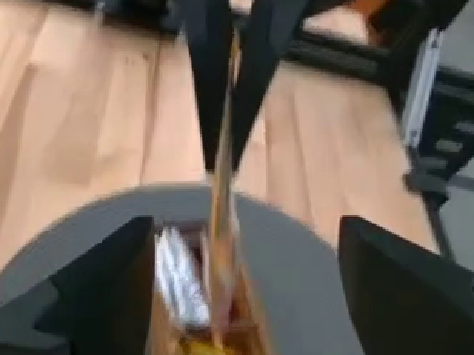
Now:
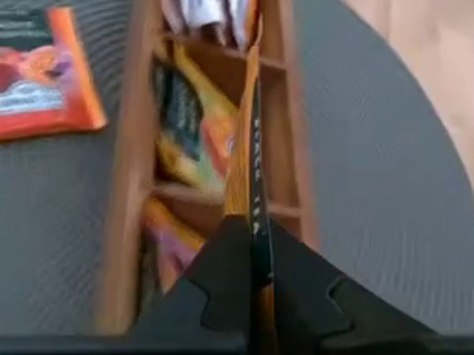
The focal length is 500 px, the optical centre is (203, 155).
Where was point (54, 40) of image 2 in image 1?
hidden
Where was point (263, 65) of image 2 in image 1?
[241, 325]
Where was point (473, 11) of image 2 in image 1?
[367, 167]
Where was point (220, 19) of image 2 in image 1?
[210, 319]
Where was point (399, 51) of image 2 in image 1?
[323, 232]
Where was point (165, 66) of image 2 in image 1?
out of view
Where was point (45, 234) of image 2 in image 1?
out of view
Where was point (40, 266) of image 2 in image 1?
out of view
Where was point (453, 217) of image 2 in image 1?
out of view
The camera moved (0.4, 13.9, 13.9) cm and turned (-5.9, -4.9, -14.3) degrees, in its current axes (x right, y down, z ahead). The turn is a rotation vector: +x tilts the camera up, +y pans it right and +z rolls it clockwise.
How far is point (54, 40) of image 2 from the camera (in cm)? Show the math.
Match in image 1: hidden, so can't triangulate
Estimated depth ≈ 25.5 cm
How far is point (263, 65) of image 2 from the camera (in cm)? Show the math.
Match in image 1: (241, 325)
Lens distortion: small
Corrected for the turn = (241, 325) rotated by (5.9, 4.9, 14.3) degrees = (246, 280)
Shift in y = 280 - 65 = 215 px
Pixels from centre = 280 - 155 = 125 px
Depth = (focal length · move down - pixels from centre · move ahead) / shift = (500 · 13.9 - 125 · 13.9) / 215 = (6950 - 1737.5) / 215 = 5212.5 / 215 = 24.2 cm
